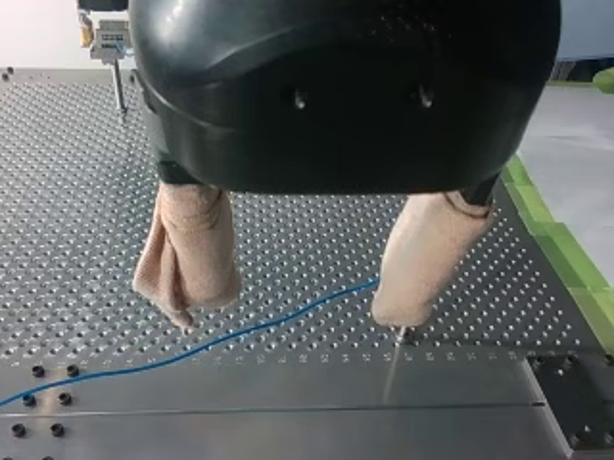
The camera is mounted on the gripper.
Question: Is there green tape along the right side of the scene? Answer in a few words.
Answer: Yes, there is.

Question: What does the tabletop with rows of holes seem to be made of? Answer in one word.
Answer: Metal

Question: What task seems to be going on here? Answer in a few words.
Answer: Handling a blue cable

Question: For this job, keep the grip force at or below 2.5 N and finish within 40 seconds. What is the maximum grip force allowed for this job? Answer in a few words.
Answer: 2.5 N

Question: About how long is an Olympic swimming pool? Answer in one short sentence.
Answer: An Olympic swimming pool is 50 metres long.

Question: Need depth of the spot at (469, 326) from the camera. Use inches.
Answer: 23.5 inches

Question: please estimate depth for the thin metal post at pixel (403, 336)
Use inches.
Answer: 22.6 inches

